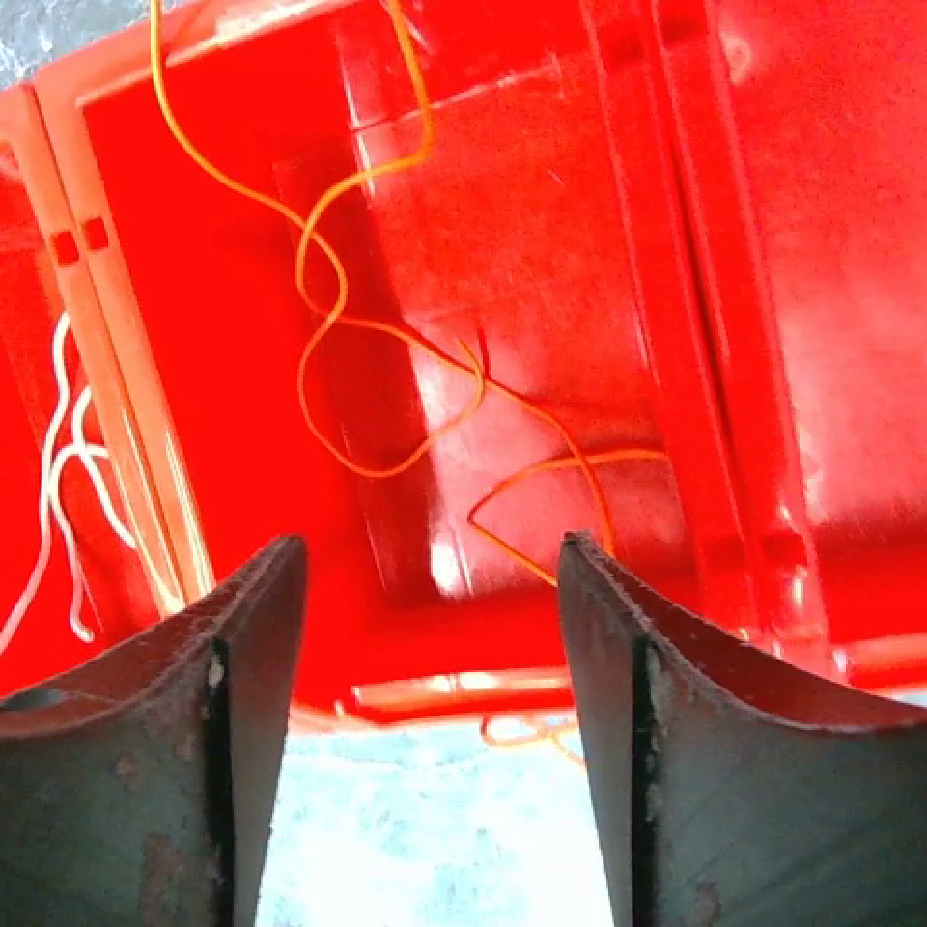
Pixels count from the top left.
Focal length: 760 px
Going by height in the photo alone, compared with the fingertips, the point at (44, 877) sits lower.
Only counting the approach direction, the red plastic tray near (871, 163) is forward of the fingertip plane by 0.09 m.
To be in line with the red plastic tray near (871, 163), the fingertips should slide 0.11 m to the right.
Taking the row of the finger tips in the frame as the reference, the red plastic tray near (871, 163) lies above it.
